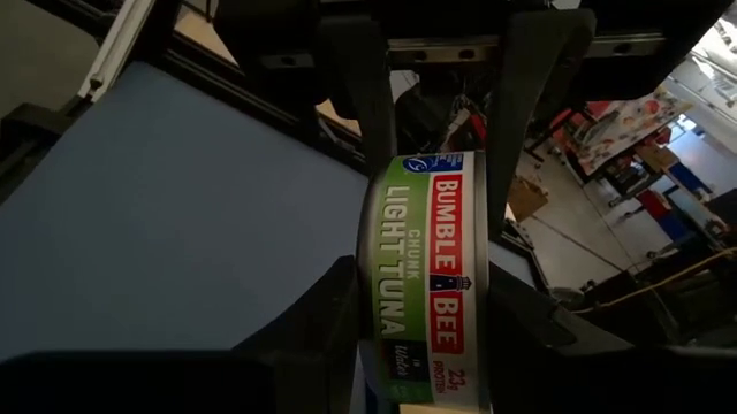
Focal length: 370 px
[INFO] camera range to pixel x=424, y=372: 89 mm
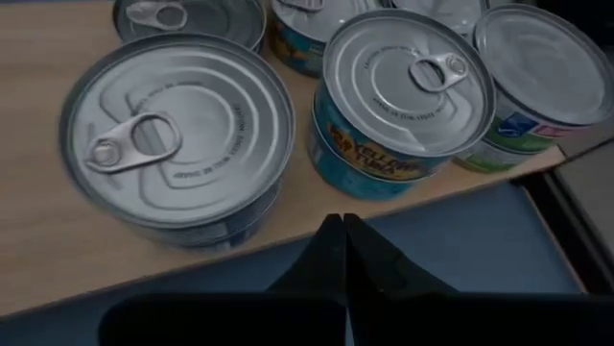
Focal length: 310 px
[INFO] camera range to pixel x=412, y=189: 197 mm
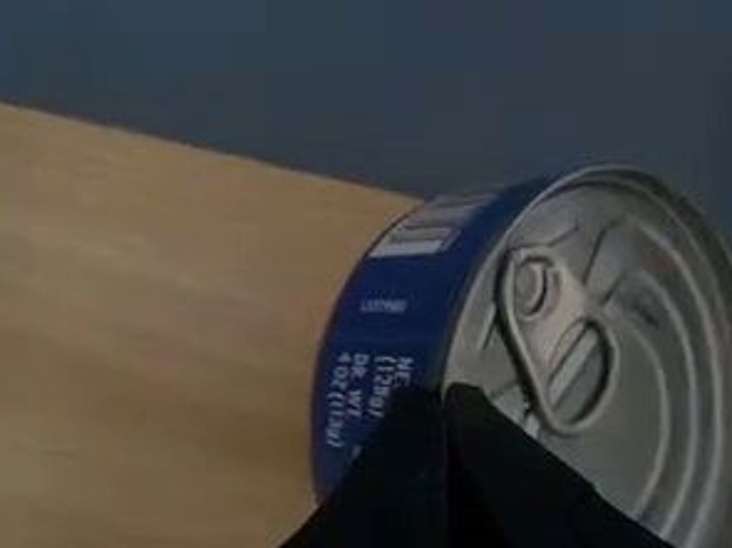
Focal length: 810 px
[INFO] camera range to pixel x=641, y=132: 247 mm
